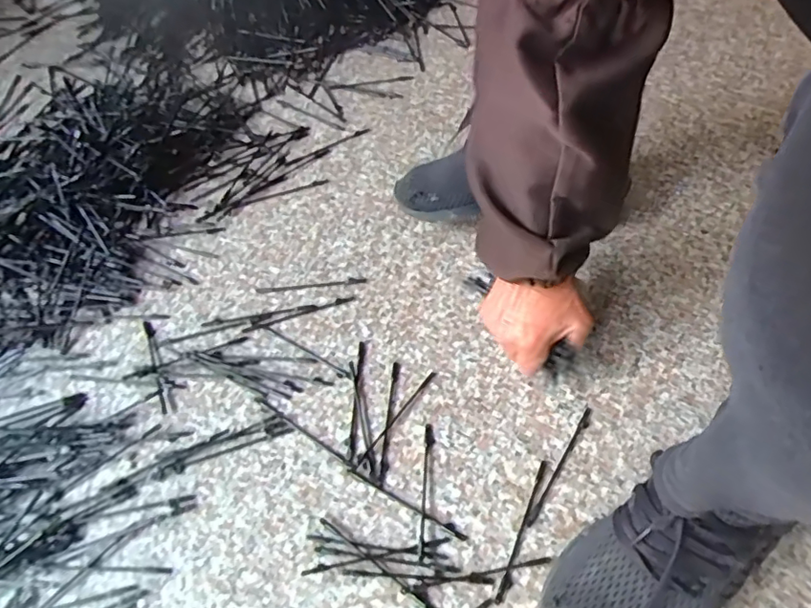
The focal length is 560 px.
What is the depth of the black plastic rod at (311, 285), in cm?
59.6
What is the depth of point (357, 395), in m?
0.519
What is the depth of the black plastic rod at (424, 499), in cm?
47.4
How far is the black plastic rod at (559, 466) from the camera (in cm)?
47.9
